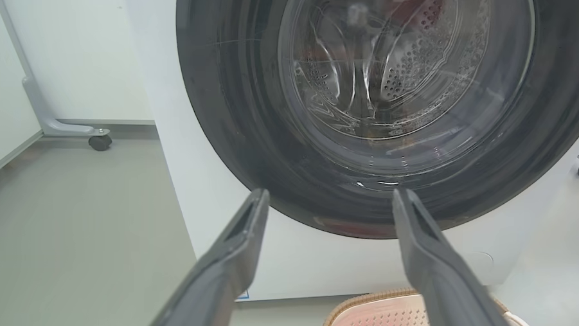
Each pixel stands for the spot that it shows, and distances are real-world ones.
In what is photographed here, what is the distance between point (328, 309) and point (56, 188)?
0.833 m

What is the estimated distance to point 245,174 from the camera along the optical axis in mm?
419

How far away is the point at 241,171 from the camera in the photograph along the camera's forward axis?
0.418 meters

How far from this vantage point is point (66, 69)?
95.0 centimetres

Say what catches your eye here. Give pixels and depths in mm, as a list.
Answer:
- laundry basket (367, 323): 473 mm

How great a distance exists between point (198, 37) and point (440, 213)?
1.243 feet

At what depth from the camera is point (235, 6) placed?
318mm

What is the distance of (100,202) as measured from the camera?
0.887m

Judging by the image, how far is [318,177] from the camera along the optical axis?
42.9 cm

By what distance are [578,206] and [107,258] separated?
4.432 feet

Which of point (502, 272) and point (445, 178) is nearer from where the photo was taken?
point (445, 178)

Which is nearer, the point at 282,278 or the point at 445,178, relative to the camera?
the point at 445,178

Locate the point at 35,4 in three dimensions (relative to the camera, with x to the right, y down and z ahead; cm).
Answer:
(-64.0, -39.9, 86.7)

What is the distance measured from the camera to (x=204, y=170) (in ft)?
1.481

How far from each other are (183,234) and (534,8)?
2.545ft

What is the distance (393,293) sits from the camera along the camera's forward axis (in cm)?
46.6

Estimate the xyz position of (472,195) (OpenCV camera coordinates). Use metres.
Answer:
(0.263, 0.046, 0.420)

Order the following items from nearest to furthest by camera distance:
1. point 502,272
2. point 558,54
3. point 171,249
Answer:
point 558,54 < point 502,272 < point 171,249
